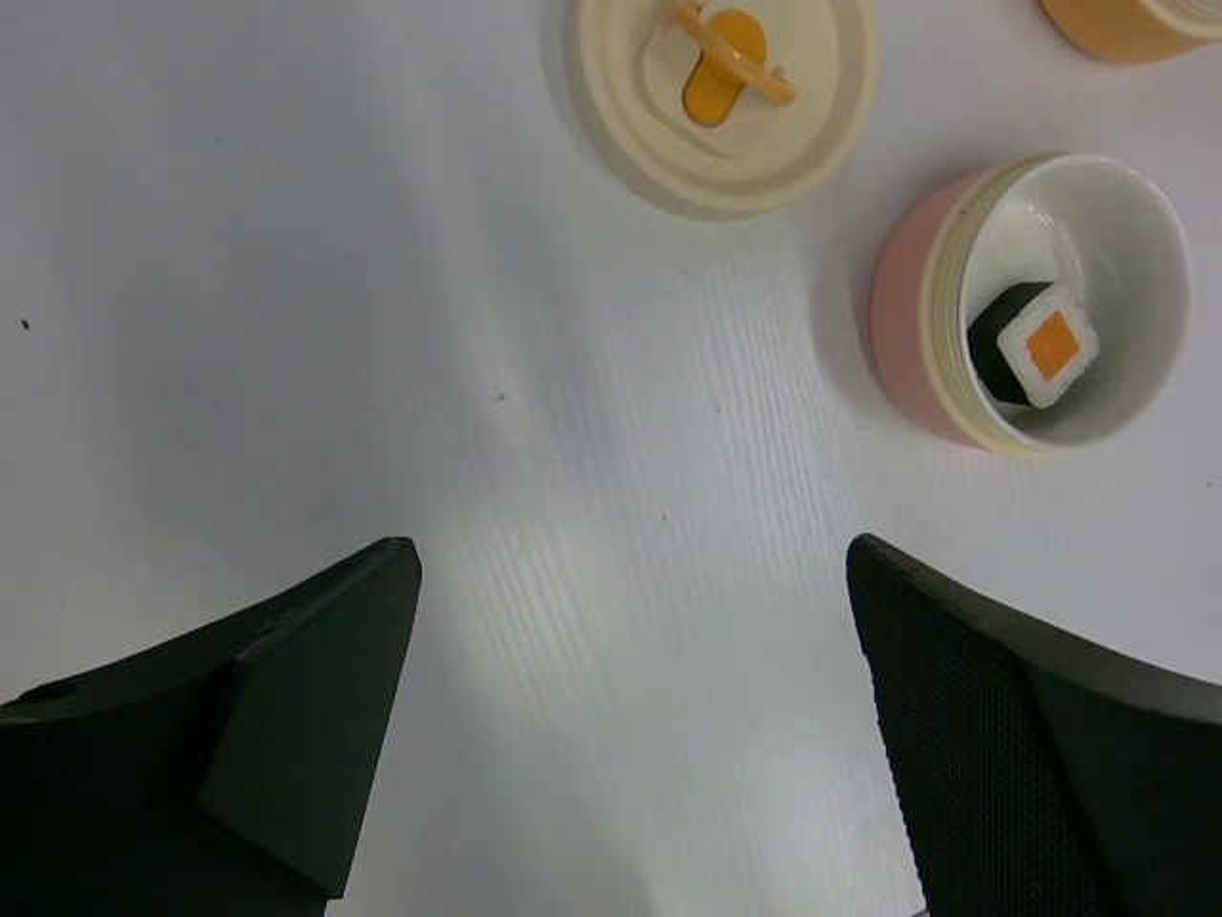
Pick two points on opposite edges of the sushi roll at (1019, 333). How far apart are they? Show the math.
Physical span ≈ 4.5 cm
Edges: (991, 305), (1071, 384)
Apparent span = √((1071 - 991)² + (384 - 305)²) = 112 px
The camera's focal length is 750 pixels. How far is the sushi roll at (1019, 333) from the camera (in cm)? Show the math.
Depth = focal length × physical span / apparent span = 750 × 4.5 / 112 = 30.1 cm
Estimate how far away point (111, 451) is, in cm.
24.1
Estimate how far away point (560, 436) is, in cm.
27.9
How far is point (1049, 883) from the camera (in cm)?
7.8
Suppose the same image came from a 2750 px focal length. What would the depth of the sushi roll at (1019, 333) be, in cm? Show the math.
Depth = focal length × physical span / apparent span = 2750 × 4.5 / 112 = 110.5 cm
